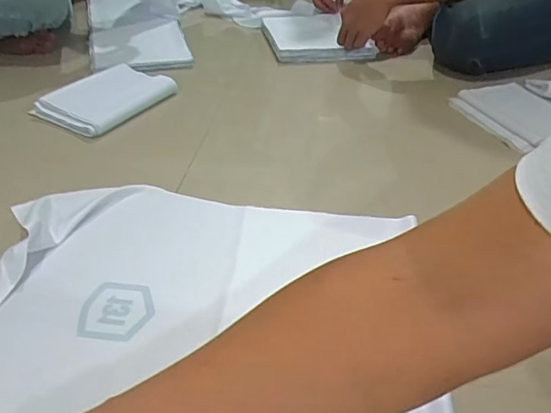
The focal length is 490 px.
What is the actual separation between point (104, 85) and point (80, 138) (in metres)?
0.132

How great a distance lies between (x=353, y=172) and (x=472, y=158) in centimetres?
20.5

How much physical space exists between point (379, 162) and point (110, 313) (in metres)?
0.551

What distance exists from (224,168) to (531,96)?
0.613m

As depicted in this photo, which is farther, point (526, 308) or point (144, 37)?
point (144, 37)

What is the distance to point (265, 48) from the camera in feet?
3.485

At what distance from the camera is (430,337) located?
0.824 ft

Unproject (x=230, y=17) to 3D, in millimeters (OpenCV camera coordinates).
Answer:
(-109, -457, 1175)

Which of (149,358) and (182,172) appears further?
(182,172)

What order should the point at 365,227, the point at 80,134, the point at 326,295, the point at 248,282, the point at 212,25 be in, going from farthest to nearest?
the point at 212,25 > the point at 80,134 > the point at 365,227 > the point at 248,282 > the point at 326,295

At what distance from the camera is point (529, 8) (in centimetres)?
93.6

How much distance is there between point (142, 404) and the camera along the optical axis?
11.13 inches

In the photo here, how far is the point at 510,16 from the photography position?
0.923m

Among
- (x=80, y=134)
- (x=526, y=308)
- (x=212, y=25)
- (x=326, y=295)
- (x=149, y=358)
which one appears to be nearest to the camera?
(x=526, y=308)

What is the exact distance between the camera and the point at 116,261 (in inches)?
22.22

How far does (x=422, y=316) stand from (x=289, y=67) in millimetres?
849

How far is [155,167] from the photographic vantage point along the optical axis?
81.0cm

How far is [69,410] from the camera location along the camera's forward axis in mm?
440

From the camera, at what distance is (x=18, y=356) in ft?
1.543

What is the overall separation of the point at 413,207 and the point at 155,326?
0.545 meters

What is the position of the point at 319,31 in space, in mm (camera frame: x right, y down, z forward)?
(98, -393, 1095)

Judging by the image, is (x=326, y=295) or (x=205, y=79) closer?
(x=326, y=295)

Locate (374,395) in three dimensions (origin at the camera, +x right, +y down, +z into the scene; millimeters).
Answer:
(55, 104, 268)
